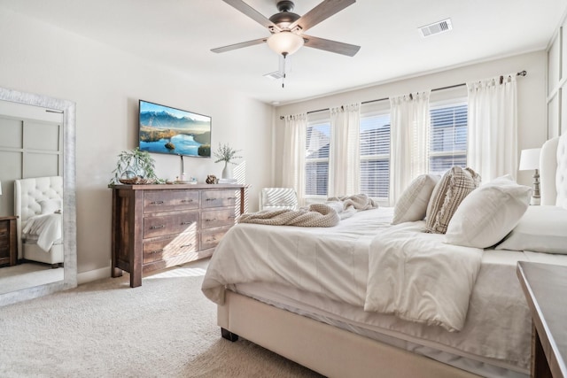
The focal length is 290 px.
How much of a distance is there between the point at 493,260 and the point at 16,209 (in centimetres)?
352

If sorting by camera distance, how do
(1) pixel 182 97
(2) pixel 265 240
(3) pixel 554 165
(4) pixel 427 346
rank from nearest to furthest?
(4) pixel 427 346 < (2) pixel 265 240 < (3) pixel 554 165 < (1) pixel 182 97

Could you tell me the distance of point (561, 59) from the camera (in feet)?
8.87

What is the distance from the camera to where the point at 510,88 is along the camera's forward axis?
3.38 metres

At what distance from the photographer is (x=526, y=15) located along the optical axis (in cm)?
260

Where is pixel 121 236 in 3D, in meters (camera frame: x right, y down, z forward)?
(-1.78, 0.53, 3.14)

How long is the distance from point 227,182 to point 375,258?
10.4 feet

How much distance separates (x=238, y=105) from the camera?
191 inches

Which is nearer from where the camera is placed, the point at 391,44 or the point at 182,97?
the point at 391,44

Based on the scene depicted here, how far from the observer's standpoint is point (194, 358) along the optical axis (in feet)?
5.60

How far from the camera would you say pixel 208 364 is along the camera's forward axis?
1.64m

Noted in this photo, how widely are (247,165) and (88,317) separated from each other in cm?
329

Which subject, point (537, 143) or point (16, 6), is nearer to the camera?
point (16, 6)

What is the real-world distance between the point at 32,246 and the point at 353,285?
3.01 m

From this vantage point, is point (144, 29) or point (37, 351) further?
point (144, 29)

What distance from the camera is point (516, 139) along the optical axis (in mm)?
3357

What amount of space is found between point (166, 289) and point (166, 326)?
2.69 feet

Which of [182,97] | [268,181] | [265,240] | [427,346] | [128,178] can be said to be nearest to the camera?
[427,346]

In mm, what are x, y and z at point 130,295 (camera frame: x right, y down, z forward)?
(-1441, 1002, 2693)

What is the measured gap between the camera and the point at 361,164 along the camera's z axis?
4.62 m

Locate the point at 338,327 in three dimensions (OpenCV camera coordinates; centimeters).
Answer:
(27, 68, 141)

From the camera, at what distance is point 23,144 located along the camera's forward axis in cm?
260

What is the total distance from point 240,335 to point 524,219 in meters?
1.66
